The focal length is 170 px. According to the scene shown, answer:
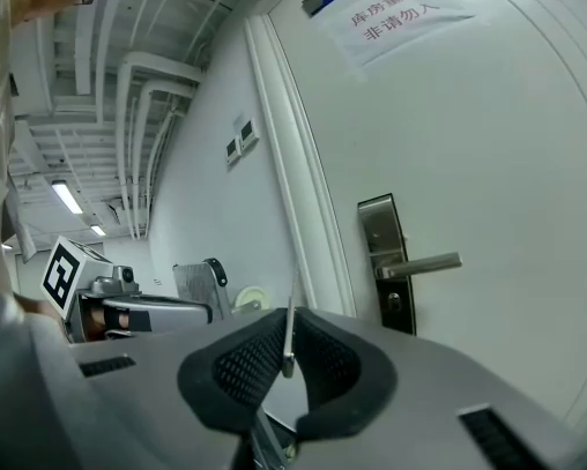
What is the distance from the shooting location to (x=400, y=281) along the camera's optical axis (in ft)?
0.965

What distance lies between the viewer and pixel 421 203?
0.265m

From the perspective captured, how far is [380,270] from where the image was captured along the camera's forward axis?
0.908ft

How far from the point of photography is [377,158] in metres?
0.301

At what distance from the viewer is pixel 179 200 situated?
122.7 centimetres

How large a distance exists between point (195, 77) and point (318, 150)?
1118 mm

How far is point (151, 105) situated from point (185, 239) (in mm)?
1186

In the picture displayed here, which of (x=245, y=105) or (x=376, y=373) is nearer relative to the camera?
(x=376, y=373)

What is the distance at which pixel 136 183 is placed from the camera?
1.761m

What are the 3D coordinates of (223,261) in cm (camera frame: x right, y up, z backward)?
(-32.3, -12.6, -77.7)

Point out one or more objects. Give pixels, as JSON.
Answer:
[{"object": "key", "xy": [289, 329]}]

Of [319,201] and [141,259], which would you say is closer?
[319,201]

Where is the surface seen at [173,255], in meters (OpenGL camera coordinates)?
(-1.259, -0.234, -1.633)

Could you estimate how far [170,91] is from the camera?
2.672ft

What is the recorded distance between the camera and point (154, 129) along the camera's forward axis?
4.351 feet

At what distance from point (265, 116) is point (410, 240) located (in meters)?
0.482

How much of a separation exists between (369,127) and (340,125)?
0.068 meters

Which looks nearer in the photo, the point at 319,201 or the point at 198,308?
the point at 198,308
